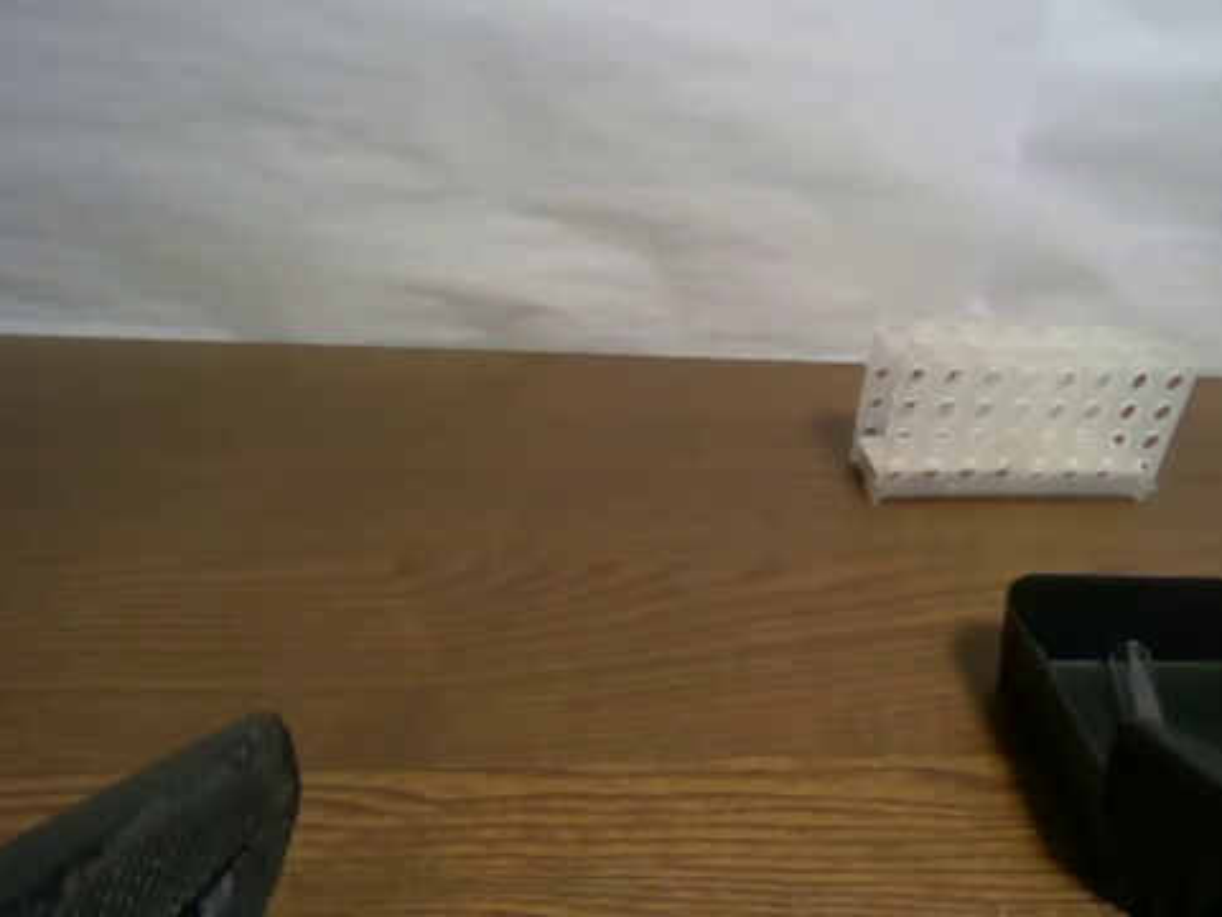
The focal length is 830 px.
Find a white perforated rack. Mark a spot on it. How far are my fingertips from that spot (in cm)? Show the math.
Where the fingertips would meet: pixel (696, 765), depth ≈ 9.7 cm
White perforated rack: pixel (1011, 408), depth ≈ 46.2 cm
Ahead = object depth − fingertip depth = 46.2 − 9.7 = 36.5 cm
Right of the fingertips ≈ 17.7 cm
Down from the fingertips ≈ -6.5 cm
Straight-line distance = √(ahead² + right² + down²) = √(36.5² + 17.7² + (-6.5)²) = 41.1 cm
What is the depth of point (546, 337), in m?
0.63
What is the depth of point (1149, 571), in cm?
43.8
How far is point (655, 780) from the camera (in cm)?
30.2
